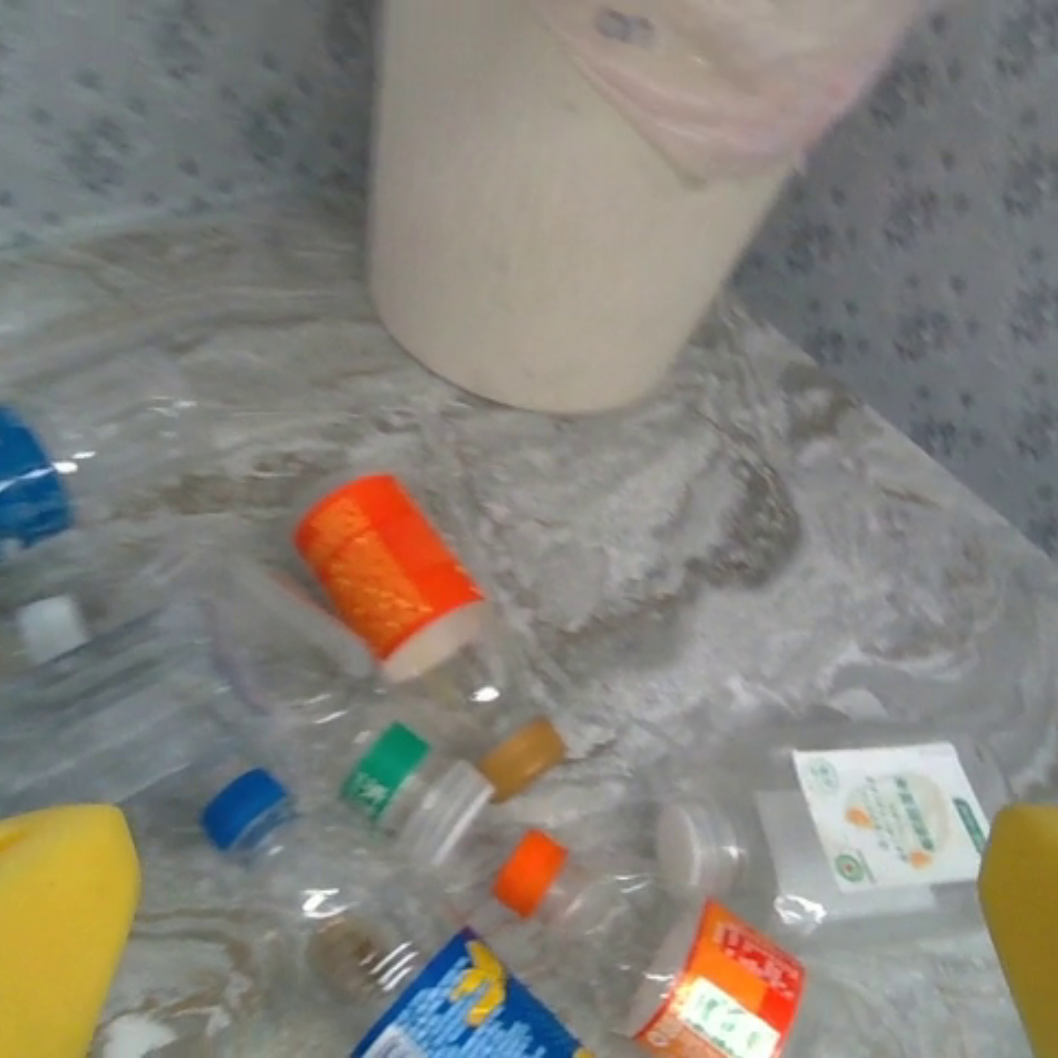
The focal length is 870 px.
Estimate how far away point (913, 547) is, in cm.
55.4
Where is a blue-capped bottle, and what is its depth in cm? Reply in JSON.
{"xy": [452, 1003], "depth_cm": 26.9}
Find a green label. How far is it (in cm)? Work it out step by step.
Pixel: (397, 750)
Endpoints: (355, 808), (412, 732)
Apparent size = sqrt((412 - 355)**2 + (808 - 732)**2) = 95 px
Physical size ~ 3.5 cm
Depth = focal length * physical size / apparent size = 870 * 3.5 / 95 = 32.1 cm
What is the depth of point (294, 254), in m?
0.571
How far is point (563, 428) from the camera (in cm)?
53.5
